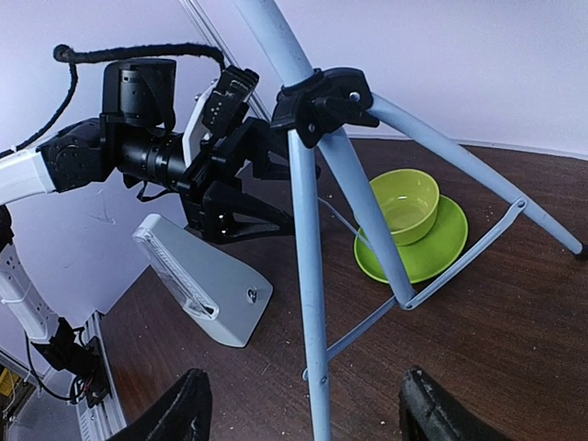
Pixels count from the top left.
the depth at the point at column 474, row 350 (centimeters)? Approximately 25.4 cm.
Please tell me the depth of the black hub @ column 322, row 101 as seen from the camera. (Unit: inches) Approximately 5.9 in.
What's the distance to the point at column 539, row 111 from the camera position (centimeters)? Approximately 35.0 cm.
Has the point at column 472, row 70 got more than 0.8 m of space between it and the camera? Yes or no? No.
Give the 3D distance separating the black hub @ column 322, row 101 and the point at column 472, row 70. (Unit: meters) Approximately 0.389 m.
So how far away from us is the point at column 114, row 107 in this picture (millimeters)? Approximately 245 mm.
